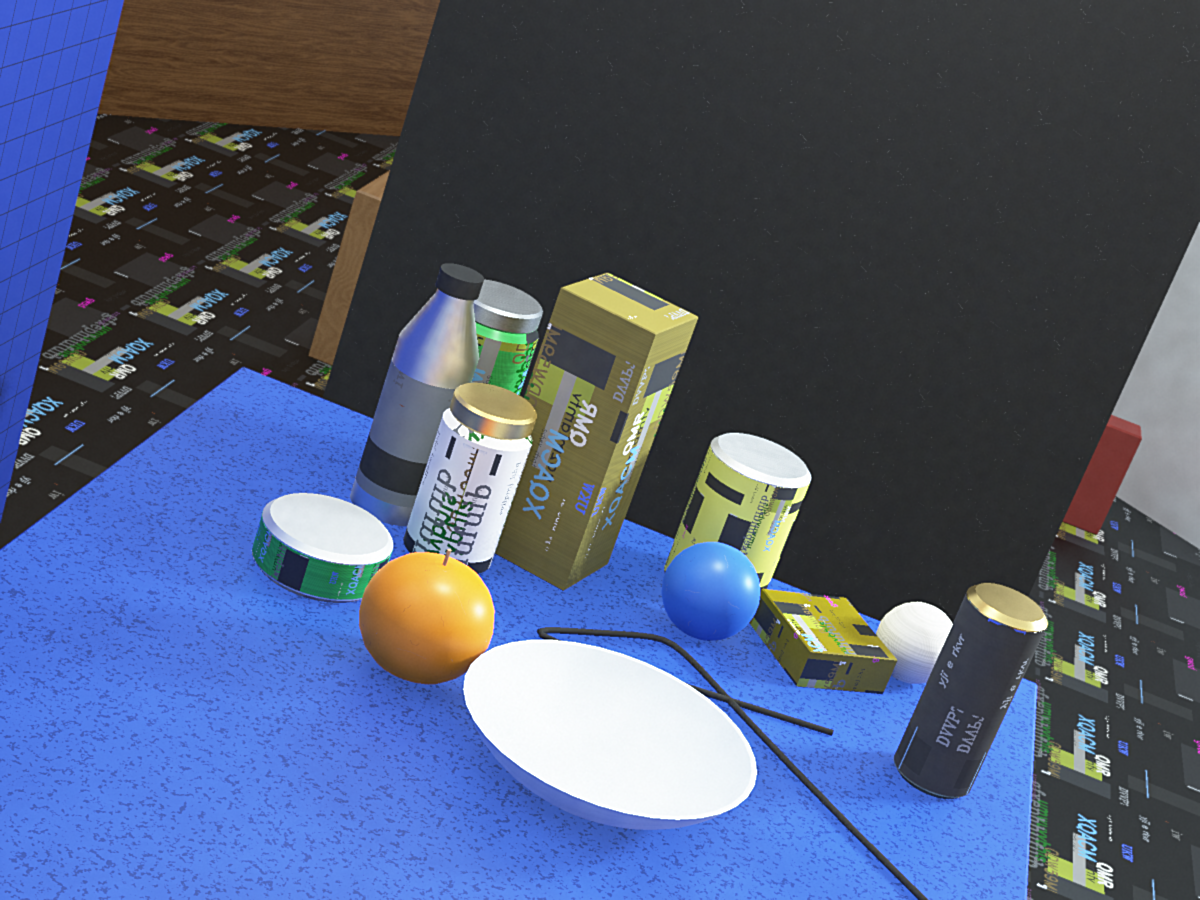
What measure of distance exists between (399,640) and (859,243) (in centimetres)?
71.9

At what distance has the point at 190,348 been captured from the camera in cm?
398.6

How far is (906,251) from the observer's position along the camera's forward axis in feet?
5.79

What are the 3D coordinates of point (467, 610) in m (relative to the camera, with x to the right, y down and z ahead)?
(-0.077, 0.093, 1.210)

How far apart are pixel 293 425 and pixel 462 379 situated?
0.606 ft

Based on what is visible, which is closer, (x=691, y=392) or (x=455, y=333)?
(x=455, y=333)

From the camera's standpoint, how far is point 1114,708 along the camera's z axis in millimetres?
3858

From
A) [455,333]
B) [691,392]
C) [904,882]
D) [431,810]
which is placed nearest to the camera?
[431,810]

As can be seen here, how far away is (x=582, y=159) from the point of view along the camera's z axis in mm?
1799

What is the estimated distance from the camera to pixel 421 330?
1378 mm

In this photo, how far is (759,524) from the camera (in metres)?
1.43

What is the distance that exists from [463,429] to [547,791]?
299mm

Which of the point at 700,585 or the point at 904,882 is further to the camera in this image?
the point at 700,585

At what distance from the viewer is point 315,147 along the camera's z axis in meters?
5.41

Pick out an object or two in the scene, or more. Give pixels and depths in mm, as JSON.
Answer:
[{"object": "ball", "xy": [710, 591], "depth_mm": 1375}, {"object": "can", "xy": [320, 547], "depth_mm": 1281}]

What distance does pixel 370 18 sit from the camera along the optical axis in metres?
5.49

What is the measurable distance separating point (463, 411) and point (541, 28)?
21.58 inches

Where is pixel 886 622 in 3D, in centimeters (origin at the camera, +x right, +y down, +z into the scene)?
(19.9, 12.0, 144.2)
